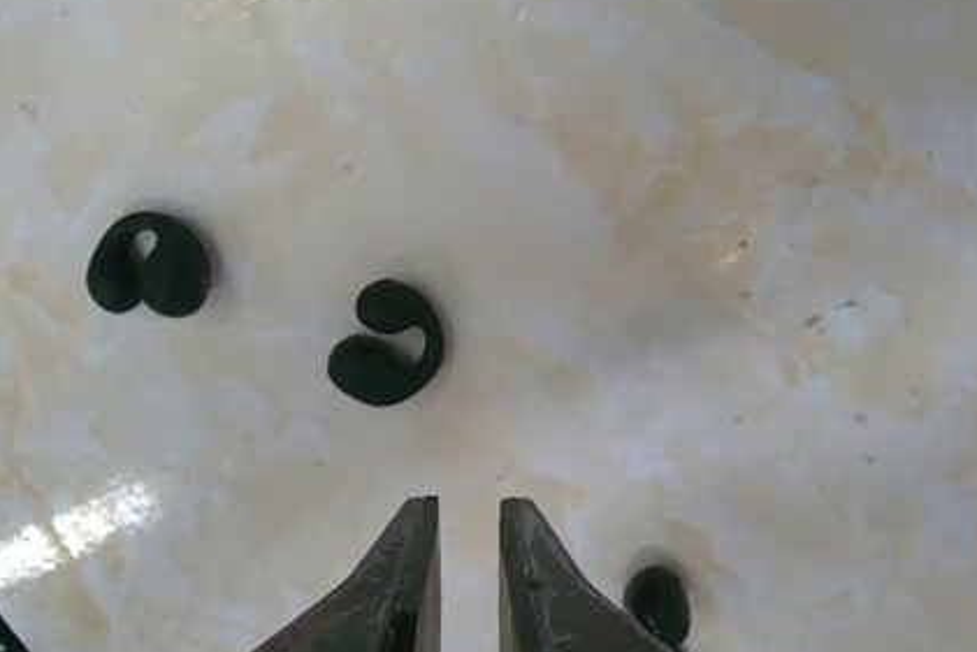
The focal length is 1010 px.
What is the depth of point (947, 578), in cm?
22.7
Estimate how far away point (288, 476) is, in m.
0.24
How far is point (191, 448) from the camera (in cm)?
23.9
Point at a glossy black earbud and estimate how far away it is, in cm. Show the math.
Location: (370, 372)
Opposite edges: (364, 403), (419, 293)
Size in pixels = sqrt((419 - 364)^2 + (403 - 293)^2) = 123 px
Real size: about 2.6 cm
Distance = focal length * real size / size in pixels = 1010 * 2.6 / 123 = 21.3 cm
